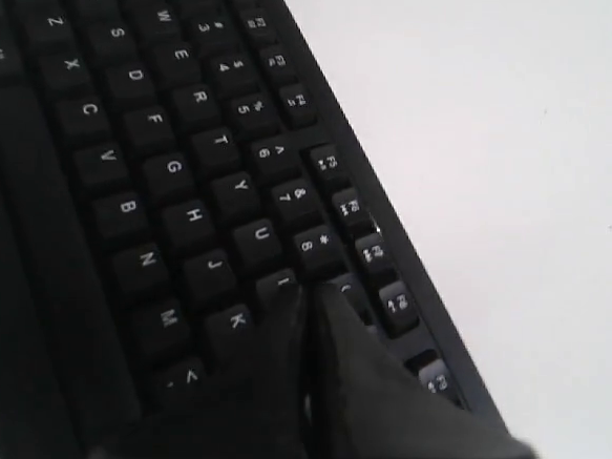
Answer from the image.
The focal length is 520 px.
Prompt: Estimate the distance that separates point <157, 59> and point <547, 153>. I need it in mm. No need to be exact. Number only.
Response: 199

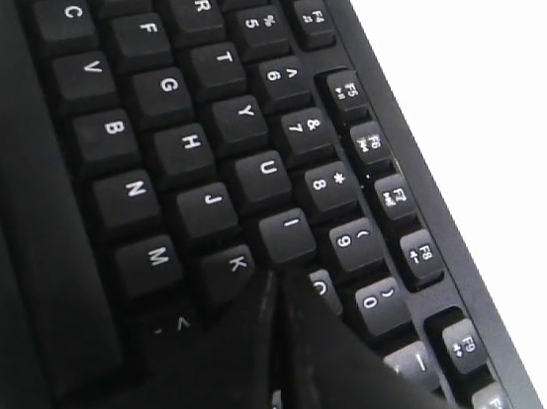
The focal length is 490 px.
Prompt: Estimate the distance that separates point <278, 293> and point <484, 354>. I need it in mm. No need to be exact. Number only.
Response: 79

